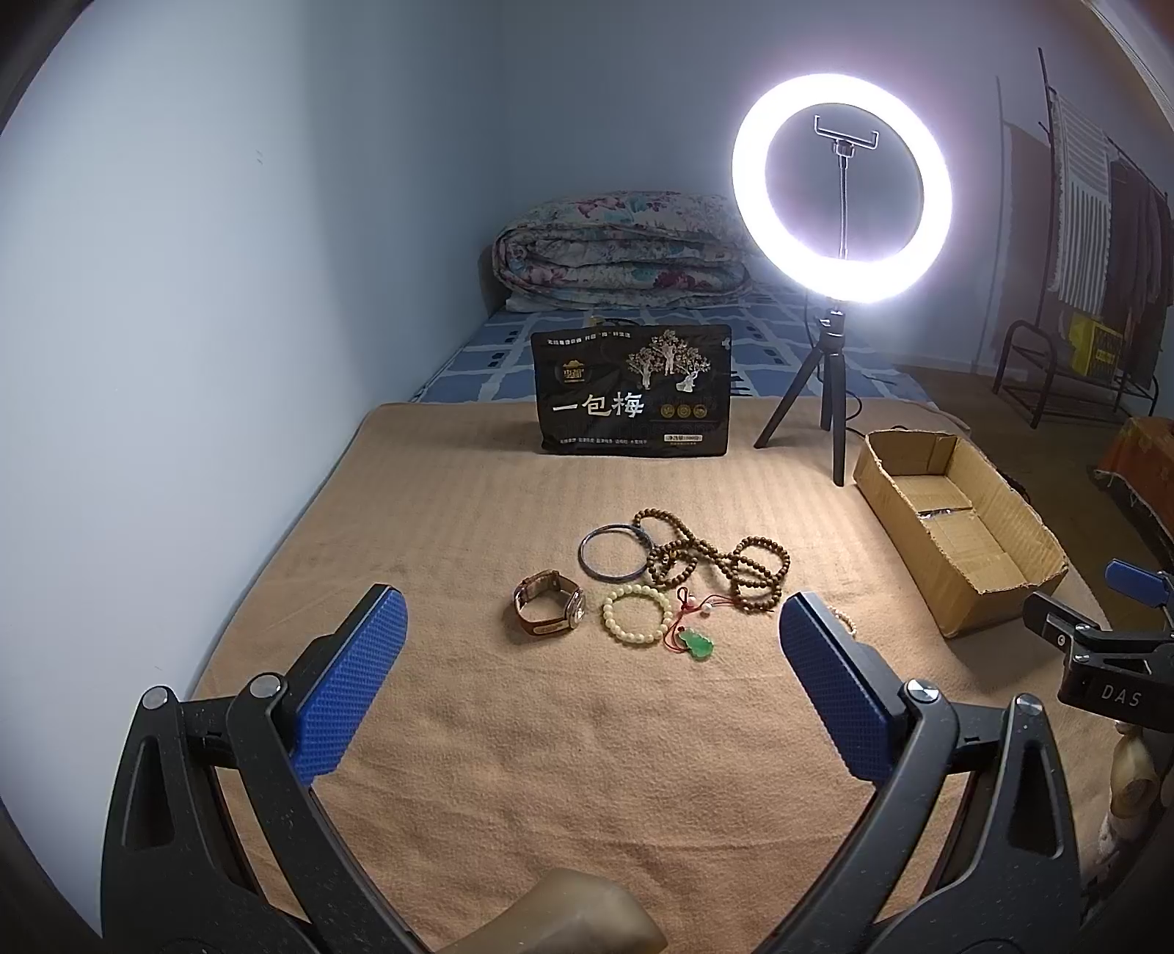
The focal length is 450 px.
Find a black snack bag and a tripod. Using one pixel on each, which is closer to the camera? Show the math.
Black snack bag: at (617, 389), depth ≈ 54.1 cm
Tripod: at (829, 349), depth ≈ 46.7 cm
Depths: 46.7 < 54.1
Closer: tripod
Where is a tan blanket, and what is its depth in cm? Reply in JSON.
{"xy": [503, 756], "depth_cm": 25.6}
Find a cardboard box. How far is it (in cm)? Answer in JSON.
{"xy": [972, 544], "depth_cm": 36.1}
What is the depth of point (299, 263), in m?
0.454
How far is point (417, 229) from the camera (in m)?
0.766
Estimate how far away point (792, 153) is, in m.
0.352
